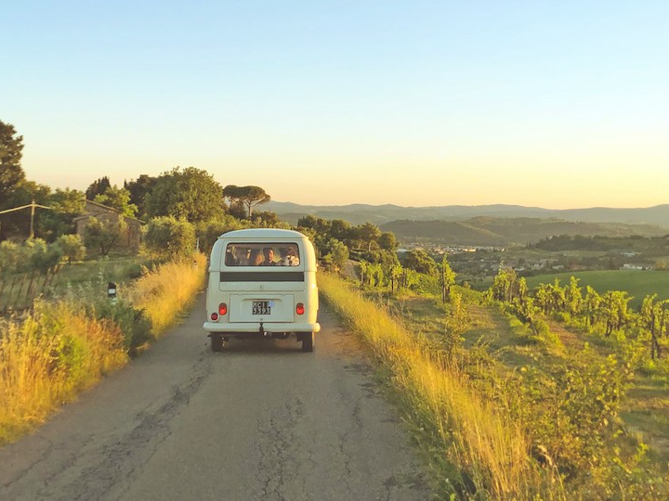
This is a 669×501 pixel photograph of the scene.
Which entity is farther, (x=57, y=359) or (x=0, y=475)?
(x=57, y=359)

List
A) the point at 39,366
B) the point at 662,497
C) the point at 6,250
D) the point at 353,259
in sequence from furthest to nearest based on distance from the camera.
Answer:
the point at 353,259, the point at 6,250, the point at 39,366, the point at 662,497

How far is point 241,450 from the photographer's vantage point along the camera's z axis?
5.49 m

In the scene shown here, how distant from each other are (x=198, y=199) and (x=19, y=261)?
19141 millimetres

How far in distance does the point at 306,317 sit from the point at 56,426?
499 cm

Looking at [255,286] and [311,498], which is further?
[255,286]

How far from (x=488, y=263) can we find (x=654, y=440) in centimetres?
6793

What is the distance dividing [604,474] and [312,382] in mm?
4630

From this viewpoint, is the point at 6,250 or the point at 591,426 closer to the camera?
the point at 591,426

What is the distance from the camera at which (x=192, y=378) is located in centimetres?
874

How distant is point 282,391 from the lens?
7.94 metres

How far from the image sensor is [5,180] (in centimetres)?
6462

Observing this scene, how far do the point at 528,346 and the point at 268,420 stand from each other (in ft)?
42.5

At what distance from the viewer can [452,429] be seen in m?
5.49

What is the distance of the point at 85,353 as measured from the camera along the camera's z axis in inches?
324

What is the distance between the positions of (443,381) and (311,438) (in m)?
2.23

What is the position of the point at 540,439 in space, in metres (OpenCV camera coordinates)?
(1.82, 1.67, 5.03)

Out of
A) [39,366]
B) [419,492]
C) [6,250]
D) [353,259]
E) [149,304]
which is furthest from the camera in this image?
[353,259]

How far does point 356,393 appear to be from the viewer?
7.83 m

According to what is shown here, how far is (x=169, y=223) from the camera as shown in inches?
1483

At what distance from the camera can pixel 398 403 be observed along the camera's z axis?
721 cm

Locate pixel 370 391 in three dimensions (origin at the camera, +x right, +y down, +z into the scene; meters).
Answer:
(0.50, 1.98, 8.01)

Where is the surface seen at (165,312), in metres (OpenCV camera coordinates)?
(-4.36, 1.60, 14.73)
